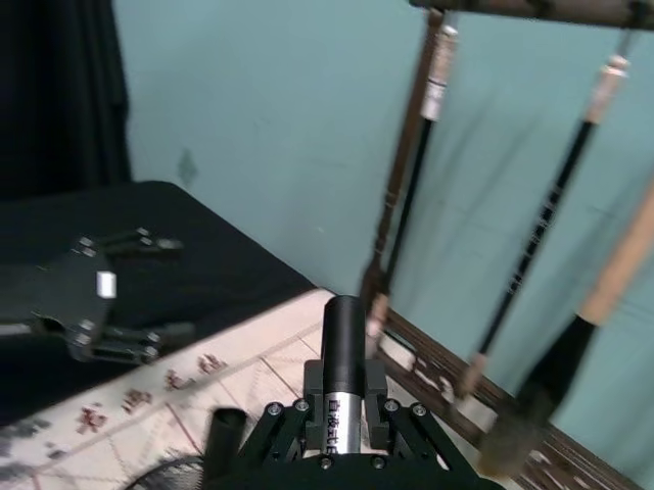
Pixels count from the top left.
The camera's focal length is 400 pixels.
Does point (278, 338) fall at a range of less than 19 centimeters from the camera? -> Nope.
Does point (215, 255) fall at a range of less than 80 centimeters from the camera? -> Yep.
Does point (470, 205) fall at a range of less than 50 centimeters from the camera? -> Yep.
Does point (501, 50) fall at a range of less than 60 centimeters from the camera? -> Yep.
Does point (608, 436) fall at a range of less than 60 centimeters from the camera? -> Yep.
